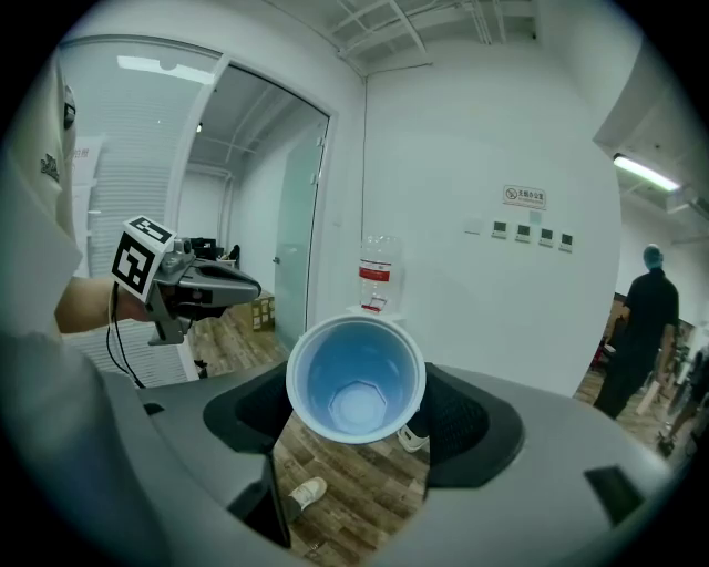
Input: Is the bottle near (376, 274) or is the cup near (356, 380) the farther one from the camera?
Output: the bottle
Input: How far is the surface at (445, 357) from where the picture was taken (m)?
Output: 0.956 m
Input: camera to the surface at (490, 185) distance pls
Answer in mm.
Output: 707 mm
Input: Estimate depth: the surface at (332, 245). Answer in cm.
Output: 134.3 cm
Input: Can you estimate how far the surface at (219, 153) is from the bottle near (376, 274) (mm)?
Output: 4258 mm
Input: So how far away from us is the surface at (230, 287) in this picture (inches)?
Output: 7.1 in
